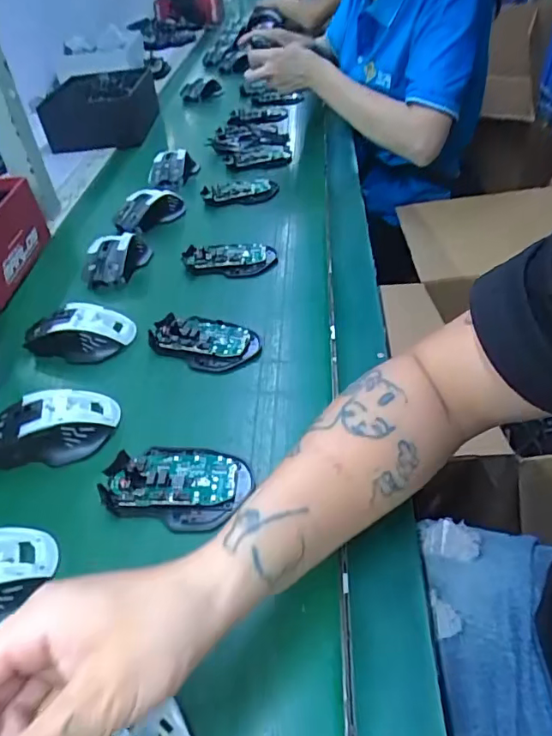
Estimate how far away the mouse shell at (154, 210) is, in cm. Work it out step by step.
Edge pixels: (114, 225), (182, 199)
Actual span ≈ 10.8 cm
Span in the image = √((182 - 114)² + (225 - 199)²) = 73 px
Focal length ≈ 520 px
Depth = focal length · actual span / span in the image = 520 · 10.8 / 73 = 76.9 cm
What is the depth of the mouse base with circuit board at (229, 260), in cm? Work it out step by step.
Edge pixels: (182, 262), (277, 259)
Actual span ≈ 12.2 cm
Span in the image = √((277 - 182)² + (262 - 259)²) = 95 px
Depth = focal length · actual span / span in the image = 520 · 12.2 / 95 = 66.8 cm
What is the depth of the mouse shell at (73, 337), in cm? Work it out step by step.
Edge pixels: (34, 323), (131, 343)
Actual span ≈ 10.5 cm
Span in the image = √((131 - 34)² + (343 - 323)²) = 99 px
Depth = focal length · actual span / span in the image = 520 · 10.5 / 99 = 55.2 cm
